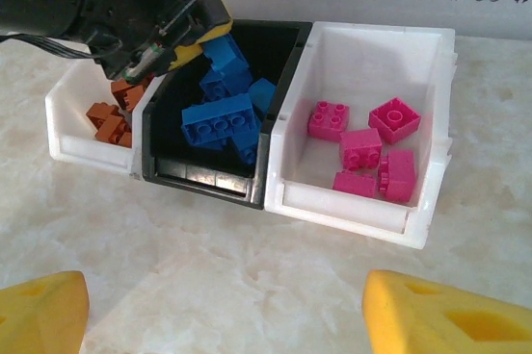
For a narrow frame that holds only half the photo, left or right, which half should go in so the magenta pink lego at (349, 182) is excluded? Left
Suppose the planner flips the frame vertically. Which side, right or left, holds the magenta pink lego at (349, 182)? Right
